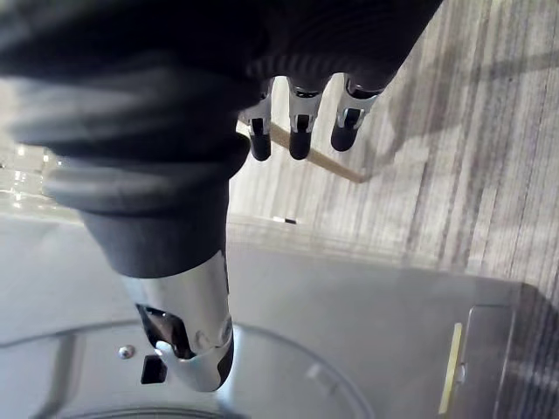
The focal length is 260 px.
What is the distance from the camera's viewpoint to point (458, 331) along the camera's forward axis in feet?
0.88

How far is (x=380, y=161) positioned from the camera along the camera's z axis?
559 millimetres

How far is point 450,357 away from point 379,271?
0.456 ft

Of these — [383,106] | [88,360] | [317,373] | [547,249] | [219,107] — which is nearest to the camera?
[219,107]

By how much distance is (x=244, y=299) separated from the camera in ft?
0.57

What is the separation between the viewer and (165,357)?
0.07 metres

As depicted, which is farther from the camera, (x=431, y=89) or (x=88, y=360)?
(x=431, y=89)

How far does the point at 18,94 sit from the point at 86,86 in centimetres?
1.2

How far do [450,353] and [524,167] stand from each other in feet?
0.91

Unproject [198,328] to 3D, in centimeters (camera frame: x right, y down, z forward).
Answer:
(-1.8, 2.6, 6.3)

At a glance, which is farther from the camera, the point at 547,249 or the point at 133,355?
the point at 547,249

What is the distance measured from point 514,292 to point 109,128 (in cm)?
41.8

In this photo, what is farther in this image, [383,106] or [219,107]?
[383,106]

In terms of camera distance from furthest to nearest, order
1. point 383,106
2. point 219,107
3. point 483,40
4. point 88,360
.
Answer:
1. point 383,106
2. point 483,40
3. point 88,360
4. point 219,107

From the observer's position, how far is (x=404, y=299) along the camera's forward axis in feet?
0.77

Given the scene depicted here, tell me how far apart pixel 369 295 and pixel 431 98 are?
452 mm

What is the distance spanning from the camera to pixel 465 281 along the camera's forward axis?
267 millimetres

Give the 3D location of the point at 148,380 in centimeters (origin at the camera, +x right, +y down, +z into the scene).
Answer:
(-7.6, 9.9, 16.2)

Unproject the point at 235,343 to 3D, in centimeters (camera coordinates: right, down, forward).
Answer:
(-2.5, 8.4, 17.9)

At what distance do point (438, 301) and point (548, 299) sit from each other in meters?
0.19

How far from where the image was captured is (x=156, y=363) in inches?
6.41

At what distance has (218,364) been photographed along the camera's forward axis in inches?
2.93

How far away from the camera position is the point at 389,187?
52.9cm
